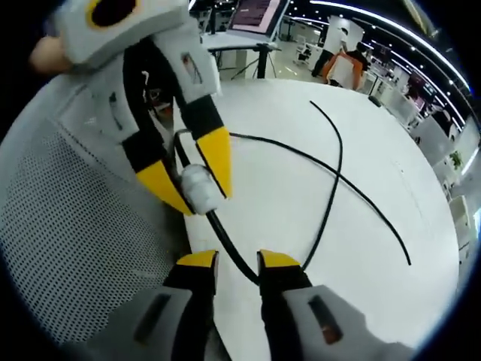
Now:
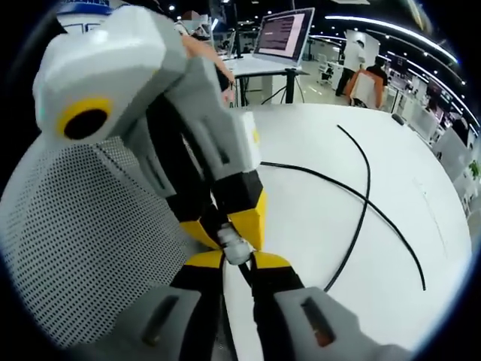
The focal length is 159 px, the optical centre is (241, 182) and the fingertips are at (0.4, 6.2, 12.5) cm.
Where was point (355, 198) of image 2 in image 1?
[326, 171]
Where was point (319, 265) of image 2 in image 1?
[292, 238]
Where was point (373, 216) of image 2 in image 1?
[345, 190]
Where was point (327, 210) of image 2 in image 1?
[297, 182]
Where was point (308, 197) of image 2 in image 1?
[277, 169]
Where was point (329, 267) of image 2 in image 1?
[305, 241]
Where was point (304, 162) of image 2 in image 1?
[275, 134]
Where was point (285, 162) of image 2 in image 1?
[255, 134]
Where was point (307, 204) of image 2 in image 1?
[277, 175]
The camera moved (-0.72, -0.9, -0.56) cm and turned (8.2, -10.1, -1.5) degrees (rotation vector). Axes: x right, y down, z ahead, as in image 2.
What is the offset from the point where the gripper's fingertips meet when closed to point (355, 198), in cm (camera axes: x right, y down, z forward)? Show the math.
Same point in image 1: (326, 171)
Lens distortion: too large to triangulate
Estimated depth ≈ 24.8 cm
Right of the camera ≈ 21.8 cm
Down from the camera ≈ 3.1 cm
Offset = (right, down, depth) - fingertips = (21.8, 3.1, 24.8) - (0.4, 6.2, 12.5) = (21.4, -3.1, 12.3) cm
If I closed now, would that point be between the fingertips? no
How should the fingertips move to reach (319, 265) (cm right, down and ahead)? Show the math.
Same point in image 1: (292, 238)
Lens distortion: too large to triangulate
Estimated depth ≈ 18.2 cm
Right of the camera ≈ 10.9 cm
Down from the camera ≈ 11.7 cm
Offset = (right, down, depth) - fingertips = (10.9, 11.7, 18.2) - (0.4, 6.2, 12.5) = (10.5, 5.5, 5.7) cm
If I closed now, would that point be between the fingertips? no
